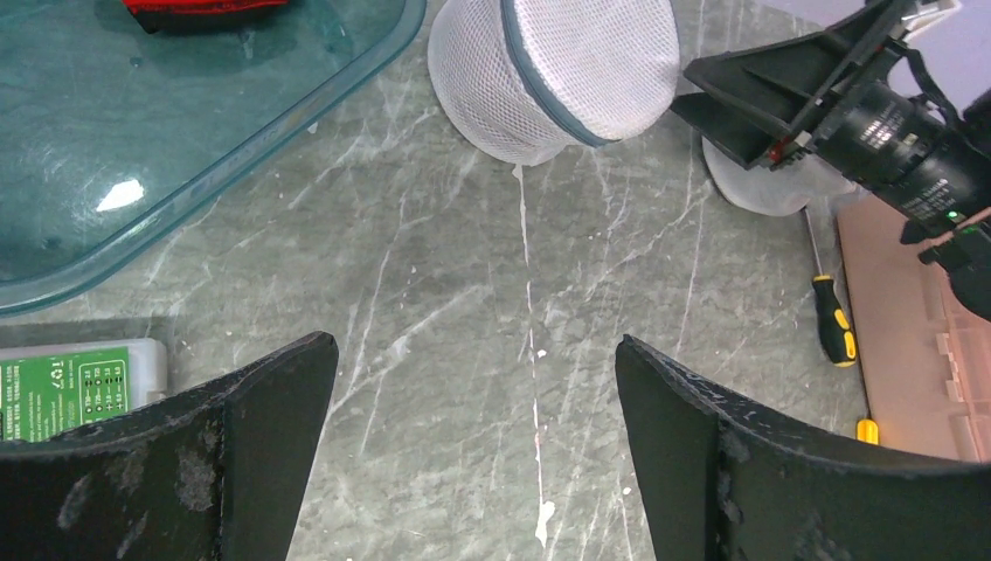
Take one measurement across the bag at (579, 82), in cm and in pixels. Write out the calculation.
Real size: about 18.7 cm
Edge pixels: (432, 82), (676, 82)
Size in the image = 676 - 432 = 244 px
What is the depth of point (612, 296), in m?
0.470
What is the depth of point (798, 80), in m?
0.321
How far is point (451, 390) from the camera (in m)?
0.391
